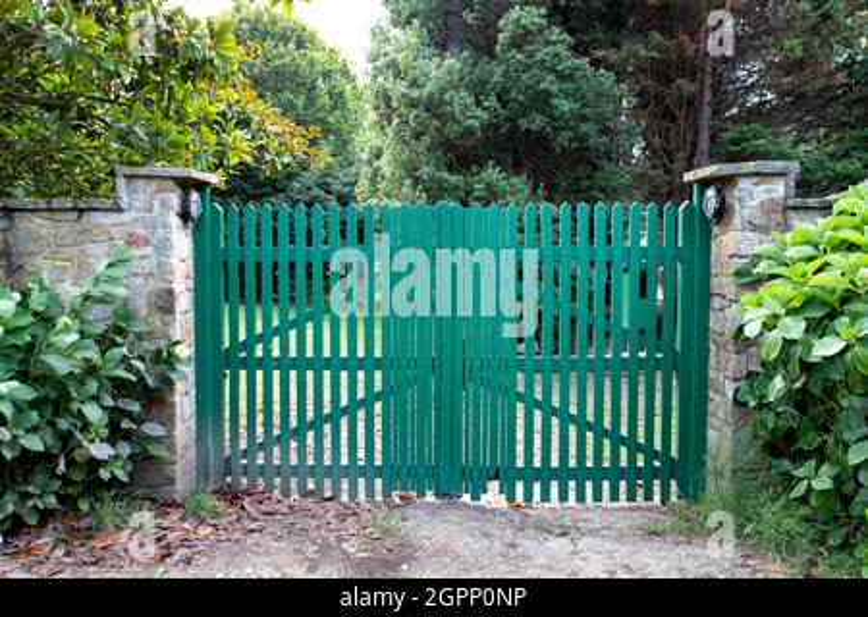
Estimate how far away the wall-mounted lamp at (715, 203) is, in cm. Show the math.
Opposite edges: (714, 184), (714, 223)
Actual size ≈ 19.5 cm
Size in the image = 223 − 184 = 39 px
Focal length ≈ 610 px
Depth = focal length × actual size / size in the image = 610 × 19.5 / 39 = 305.0 cm
